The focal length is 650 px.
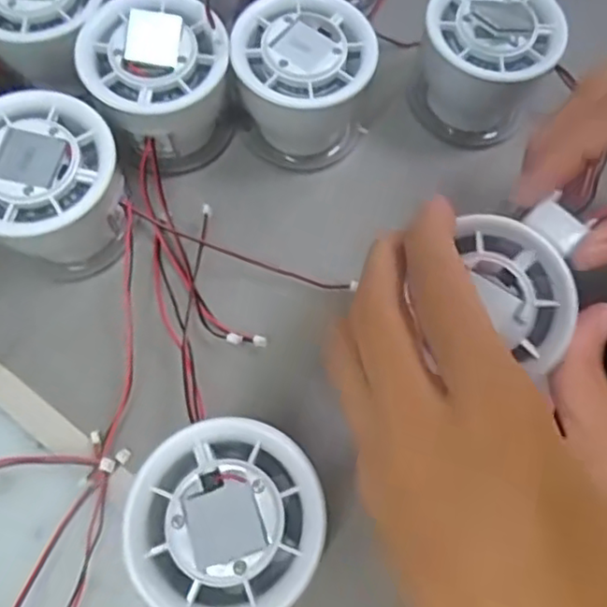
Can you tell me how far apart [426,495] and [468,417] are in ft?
0.071

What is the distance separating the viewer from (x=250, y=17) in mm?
254

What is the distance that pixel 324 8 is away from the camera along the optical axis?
0.257 metres

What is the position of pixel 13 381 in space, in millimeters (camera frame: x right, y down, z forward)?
(-112, 30, 260)

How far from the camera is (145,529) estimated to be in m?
0.195

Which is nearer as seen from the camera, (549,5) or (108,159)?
(108,159)

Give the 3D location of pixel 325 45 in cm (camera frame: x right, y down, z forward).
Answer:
(0.9, -10.3, 25.0)

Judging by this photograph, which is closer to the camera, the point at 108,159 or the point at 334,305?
the point at 108,159

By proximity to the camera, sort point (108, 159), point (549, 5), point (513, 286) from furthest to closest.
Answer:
point (549, 5) > point (108, 159) > point (513, 286)

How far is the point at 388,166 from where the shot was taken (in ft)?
0.958

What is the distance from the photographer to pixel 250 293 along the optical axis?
0.272 m

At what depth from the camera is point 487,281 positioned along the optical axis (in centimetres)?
20.9

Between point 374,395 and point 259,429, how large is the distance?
0.045m

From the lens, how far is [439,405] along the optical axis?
16.7 cm

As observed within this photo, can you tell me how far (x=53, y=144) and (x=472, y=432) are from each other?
0.176 m

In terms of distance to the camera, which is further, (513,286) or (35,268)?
(35,268)

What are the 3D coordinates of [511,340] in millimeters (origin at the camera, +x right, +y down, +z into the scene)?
(68, 12, 210)

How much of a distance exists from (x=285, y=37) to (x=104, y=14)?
73mm

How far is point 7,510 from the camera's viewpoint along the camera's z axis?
0.811ft

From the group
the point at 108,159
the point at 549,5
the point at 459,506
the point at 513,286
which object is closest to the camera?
the point at 459,506

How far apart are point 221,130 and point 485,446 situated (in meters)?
0.191

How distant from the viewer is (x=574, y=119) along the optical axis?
8.12 inches

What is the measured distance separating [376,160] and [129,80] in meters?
0.113
